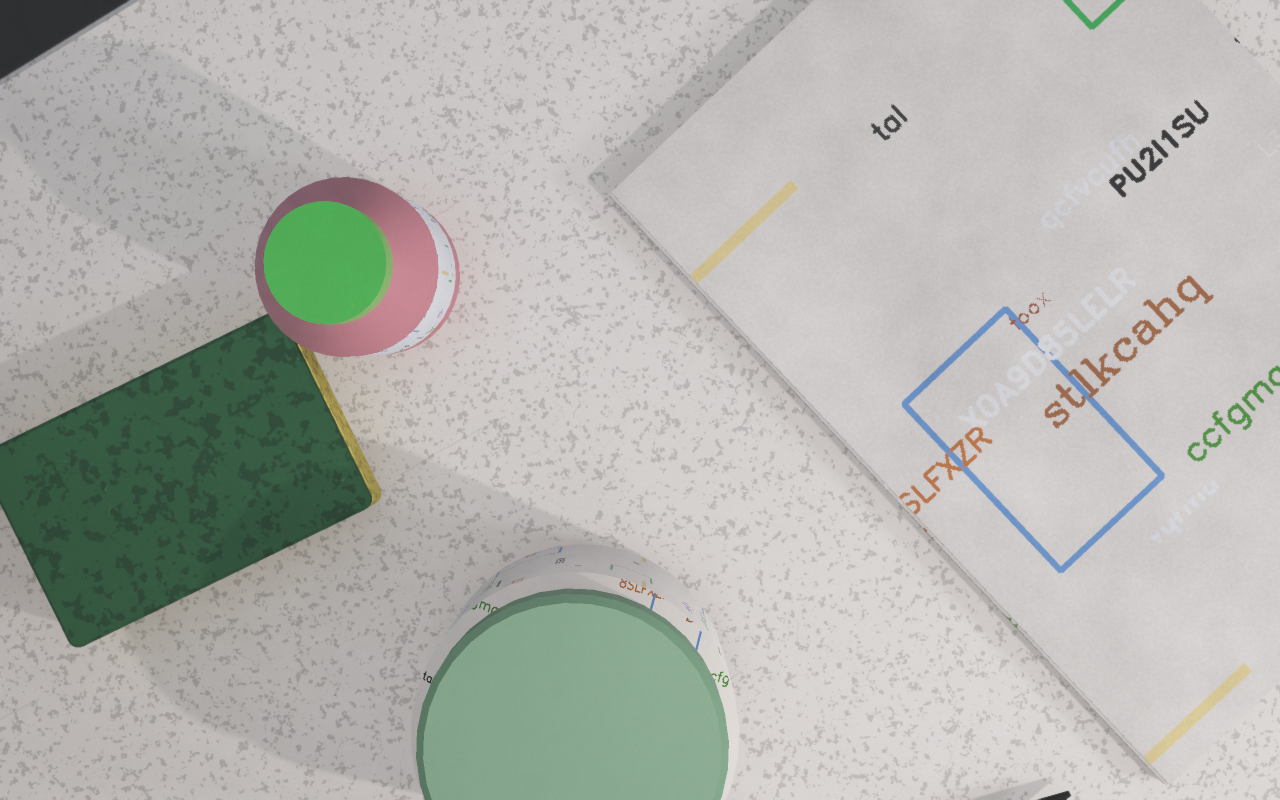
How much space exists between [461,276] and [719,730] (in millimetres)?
167

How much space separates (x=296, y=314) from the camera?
0.49m

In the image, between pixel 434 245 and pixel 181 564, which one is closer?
pixel 434 245

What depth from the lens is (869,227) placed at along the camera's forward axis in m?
0.58

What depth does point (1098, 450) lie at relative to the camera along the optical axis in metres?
0.58

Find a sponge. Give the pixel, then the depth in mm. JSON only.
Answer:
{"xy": [181, 479], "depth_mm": 568}

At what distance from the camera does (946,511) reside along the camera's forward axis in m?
0.59

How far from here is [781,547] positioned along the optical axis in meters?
0.59

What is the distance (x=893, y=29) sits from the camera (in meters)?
0.58

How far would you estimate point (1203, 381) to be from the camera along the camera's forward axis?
1.916 feet

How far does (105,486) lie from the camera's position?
56.8cm

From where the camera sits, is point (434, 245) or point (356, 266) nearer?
point (356, 266)

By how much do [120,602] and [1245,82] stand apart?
35.6 cm

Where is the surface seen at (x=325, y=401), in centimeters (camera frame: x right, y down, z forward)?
(-9.0, 0.0, 57.2)

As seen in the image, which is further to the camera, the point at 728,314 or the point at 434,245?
the point at 728,314

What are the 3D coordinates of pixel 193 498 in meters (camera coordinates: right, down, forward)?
(-0.126, 0.028, 0.568)

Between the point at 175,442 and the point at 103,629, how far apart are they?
0.06 m

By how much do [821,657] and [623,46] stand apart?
0.19 metres
